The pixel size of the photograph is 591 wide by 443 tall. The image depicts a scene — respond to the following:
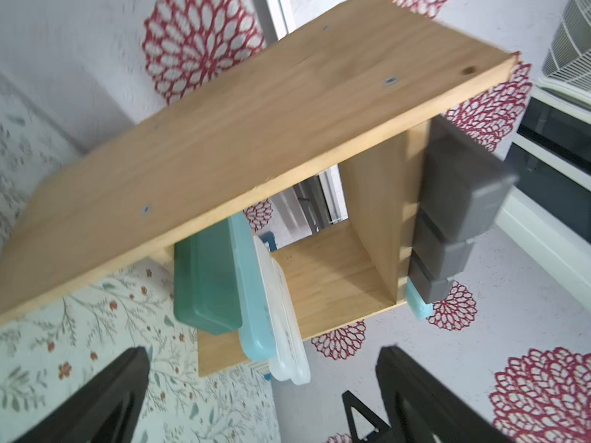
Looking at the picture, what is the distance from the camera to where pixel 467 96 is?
0.161 meters

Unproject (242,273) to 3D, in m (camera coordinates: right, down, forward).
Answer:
(-0.069, 0.062, 0.308)

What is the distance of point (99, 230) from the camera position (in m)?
0.204

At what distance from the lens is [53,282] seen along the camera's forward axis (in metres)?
0.188

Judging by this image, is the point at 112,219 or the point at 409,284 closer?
the point at 112,219

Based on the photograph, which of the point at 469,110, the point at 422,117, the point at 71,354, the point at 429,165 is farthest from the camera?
the point at 469,110

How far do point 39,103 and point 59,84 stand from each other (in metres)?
0.050

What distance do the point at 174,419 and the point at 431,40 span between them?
0.565 metres

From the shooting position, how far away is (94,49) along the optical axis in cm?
35.7

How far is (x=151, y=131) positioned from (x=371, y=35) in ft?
0.823

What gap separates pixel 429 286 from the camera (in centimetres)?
31.1

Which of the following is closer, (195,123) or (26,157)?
(195,123)

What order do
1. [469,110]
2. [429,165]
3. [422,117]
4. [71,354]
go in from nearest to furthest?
[422,117]
[429,165]
[71,354]
[469,110]

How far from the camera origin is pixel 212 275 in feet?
0.713

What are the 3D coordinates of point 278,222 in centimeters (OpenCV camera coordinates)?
(-5.8, 0.2, 74.7)

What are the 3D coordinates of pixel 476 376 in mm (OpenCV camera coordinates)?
(504, 410, 762)

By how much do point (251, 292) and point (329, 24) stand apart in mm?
302

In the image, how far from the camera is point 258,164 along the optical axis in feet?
0.590

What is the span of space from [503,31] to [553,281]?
27.57 inches

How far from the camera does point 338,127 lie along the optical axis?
17.3 cm

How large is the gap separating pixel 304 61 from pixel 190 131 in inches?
5.15

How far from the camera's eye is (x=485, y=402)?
0.729 meters
